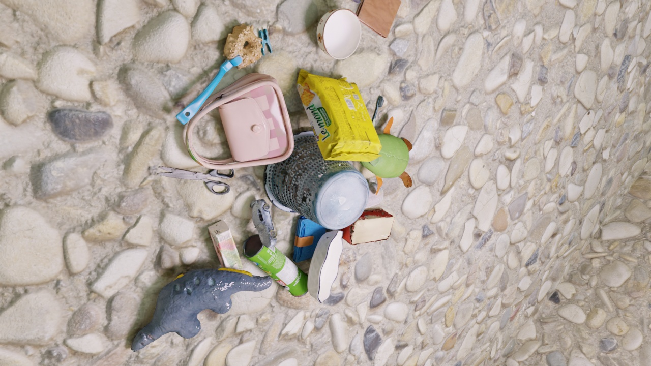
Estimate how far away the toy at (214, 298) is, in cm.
108.3
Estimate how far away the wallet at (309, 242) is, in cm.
129.3
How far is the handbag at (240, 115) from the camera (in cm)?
102.1
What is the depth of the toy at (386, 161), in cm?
131.7
